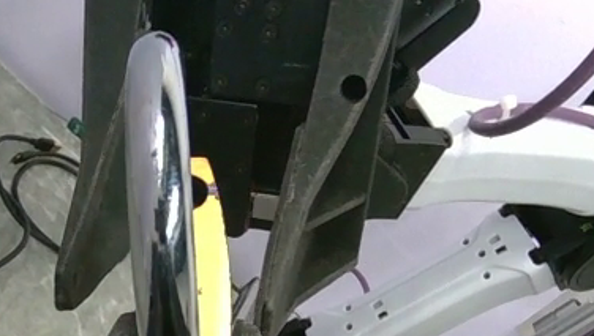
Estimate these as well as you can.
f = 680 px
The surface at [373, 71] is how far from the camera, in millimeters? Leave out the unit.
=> 212
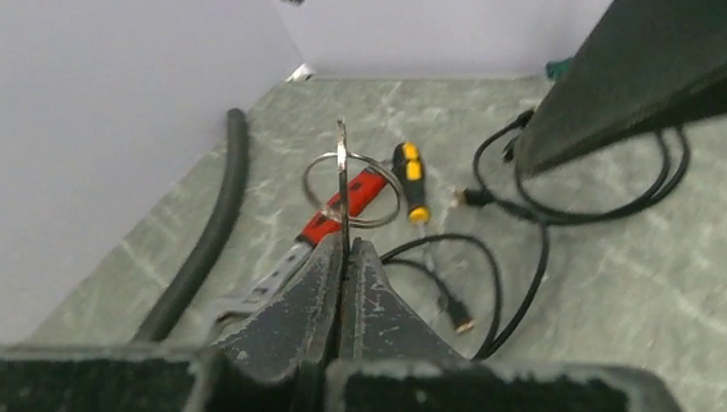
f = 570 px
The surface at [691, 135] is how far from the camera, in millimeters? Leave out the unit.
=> 479
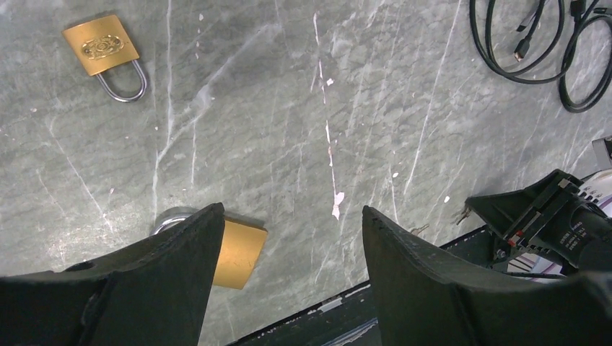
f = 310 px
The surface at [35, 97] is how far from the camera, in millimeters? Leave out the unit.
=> 216
